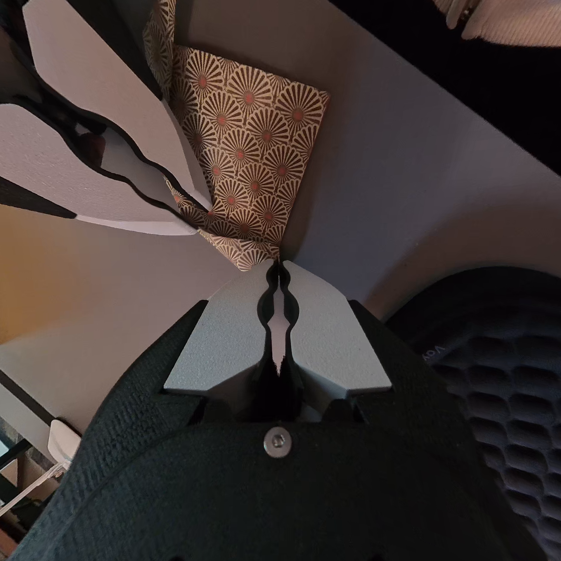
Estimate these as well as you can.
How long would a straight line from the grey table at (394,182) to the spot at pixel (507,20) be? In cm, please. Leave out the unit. 9.4
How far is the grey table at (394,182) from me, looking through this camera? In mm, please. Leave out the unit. 112
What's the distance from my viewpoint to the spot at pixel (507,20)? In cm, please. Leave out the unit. 11.2
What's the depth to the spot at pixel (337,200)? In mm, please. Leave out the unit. 123
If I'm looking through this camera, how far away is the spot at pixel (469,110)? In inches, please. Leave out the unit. 3.7
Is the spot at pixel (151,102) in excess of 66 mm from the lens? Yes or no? Yes.
